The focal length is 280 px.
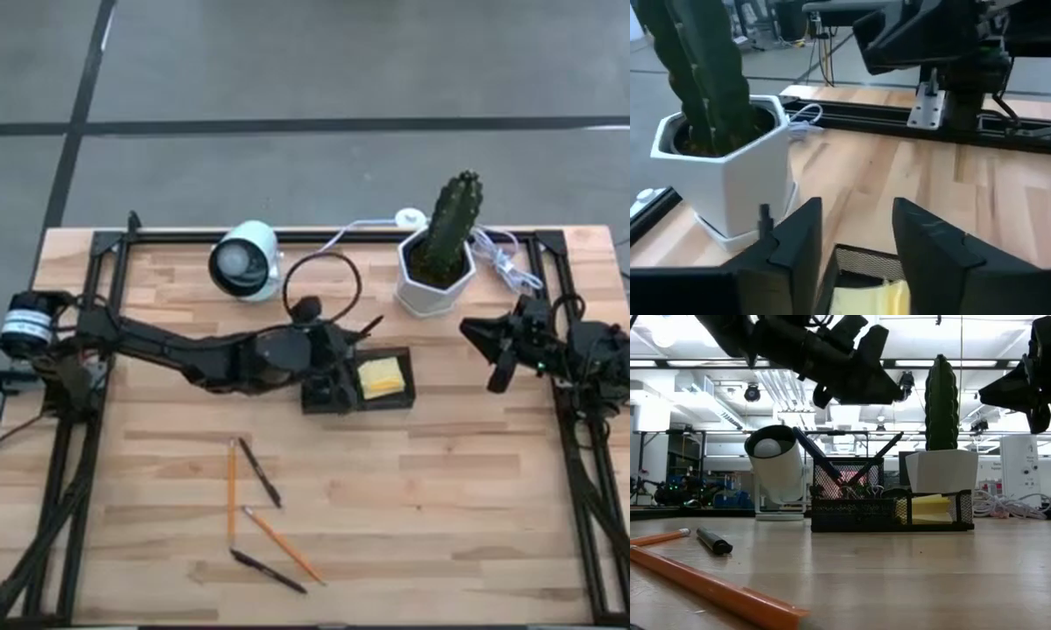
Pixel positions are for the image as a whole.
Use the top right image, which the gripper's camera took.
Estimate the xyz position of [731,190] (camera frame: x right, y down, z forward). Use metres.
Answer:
(-0.101, 0.031, 0.261)

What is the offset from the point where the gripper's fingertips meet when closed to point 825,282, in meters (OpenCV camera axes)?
(-0.021, 0.097, 0.153)

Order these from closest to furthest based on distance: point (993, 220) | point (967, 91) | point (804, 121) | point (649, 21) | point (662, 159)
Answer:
point (649, 21)
point (662, 159)
point (993, 220)
point (967, 91)
point (804, 121)

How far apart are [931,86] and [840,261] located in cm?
41.3

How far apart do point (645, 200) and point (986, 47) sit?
540 millimetres

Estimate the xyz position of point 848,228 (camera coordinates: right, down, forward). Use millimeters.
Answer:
(10, 85, 340)

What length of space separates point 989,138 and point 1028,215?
14.3cm

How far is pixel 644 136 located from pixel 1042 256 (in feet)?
9.163

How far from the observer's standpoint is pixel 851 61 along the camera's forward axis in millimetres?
3334

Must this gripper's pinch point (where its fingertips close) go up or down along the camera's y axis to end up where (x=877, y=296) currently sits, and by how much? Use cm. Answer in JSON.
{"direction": "down", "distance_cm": 10.7}

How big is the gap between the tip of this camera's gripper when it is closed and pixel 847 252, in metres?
0.171

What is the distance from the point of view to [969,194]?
1.209ft

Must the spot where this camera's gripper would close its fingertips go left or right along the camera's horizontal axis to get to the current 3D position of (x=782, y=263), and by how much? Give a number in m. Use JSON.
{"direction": "left", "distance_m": 0.019}

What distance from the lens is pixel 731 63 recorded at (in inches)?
9.75

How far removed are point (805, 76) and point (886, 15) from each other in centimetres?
297.9

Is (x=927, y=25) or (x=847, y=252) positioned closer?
(x=927, y=25)

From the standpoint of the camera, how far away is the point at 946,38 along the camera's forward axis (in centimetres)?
22.1

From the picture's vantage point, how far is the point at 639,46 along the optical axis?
4.703 meters

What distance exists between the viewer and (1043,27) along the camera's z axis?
208mm

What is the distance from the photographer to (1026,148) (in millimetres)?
425

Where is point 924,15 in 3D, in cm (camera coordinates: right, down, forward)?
(6.2, -10.5, 21.1)

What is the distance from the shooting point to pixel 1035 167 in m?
0.400

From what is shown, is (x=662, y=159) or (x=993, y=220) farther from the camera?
(x=993, y=220)

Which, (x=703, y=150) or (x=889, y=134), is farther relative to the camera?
(x=889, y=134)

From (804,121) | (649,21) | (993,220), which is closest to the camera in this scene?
(649,21)

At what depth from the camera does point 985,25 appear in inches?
8.86

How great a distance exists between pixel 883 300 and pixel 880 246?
7.4cm
